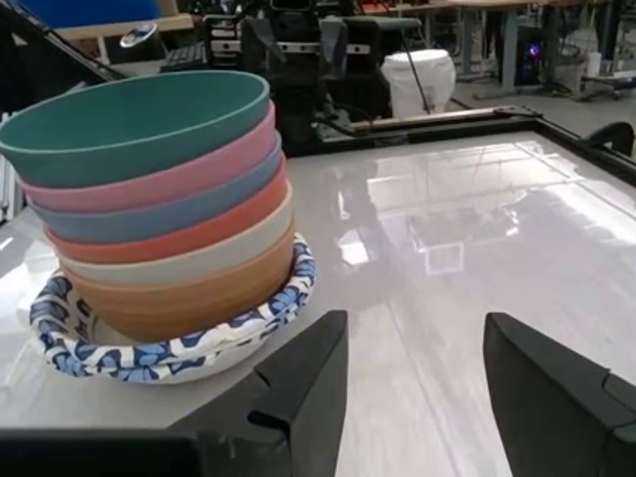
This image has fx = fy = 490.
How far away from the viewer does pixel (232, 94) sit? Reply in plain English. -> Looks like 34 cm.
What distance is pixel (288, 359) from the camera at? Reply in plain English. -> 8 cm.
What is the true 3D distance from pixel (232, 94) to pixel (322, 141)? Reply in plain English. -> About 37 cm.
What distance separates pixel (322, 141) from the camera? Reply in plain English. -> About 70 cm from the camera.
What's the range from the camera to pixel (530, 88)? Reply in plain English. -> It's 383 cm away.
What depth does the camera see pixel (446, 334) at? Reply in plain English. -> It's roughly 30 cm from the lens.
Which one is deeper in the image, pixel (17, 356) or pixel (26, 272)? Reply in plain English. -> My answer is pixel (26, 272).
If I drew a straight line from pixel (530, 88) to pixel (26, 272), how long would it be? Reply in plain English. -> About 413 cm apart.
